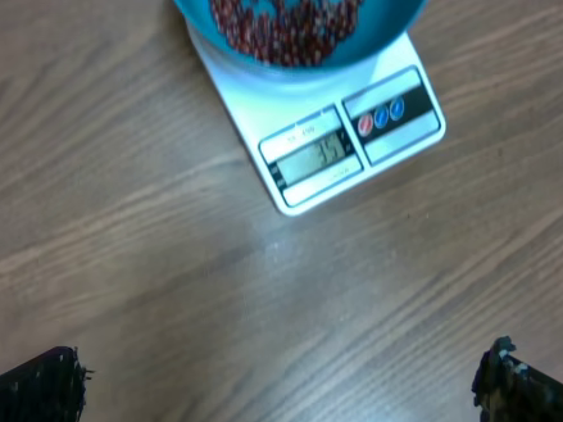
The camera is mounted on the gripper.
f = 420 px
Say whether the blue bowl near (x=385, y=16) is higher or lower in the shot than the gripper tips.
In the shot, the blue bowl near (x=385, y=16) appears higher than the gripper tips.
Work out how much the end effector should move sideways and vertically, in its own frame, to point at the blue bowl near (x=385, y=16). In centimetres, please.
Shift 6.8 centimetres right and 7.5 centimetres up.
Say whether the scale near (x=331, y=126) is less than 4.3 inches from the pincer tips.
No
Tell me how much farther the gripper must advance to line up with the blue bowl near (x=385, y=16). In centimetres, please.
Roughly 24.9 centimetres.
